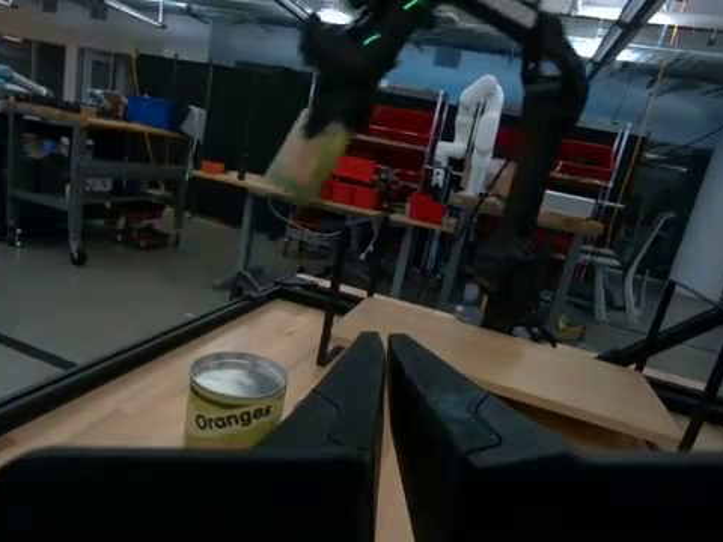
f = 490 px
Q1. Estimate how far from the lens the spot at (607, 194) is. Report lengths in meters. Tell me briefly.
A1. Looks like 4.24 metres.

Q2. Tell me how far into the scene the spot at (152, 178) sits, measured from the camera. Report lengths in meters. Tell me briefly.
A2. Maybe 4.10 metres.

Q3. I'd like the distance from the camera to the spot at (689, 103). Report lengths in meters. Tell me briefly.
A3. The camera is 4.40 metres from the spot at (689, 103).

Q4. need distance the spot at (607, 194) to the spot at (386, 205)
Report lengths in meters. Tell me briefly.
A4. Roughly 2.15 metres.

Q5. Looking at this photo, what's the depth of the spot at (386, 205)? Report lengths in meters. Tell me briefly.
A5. It's 3.34 metres away.

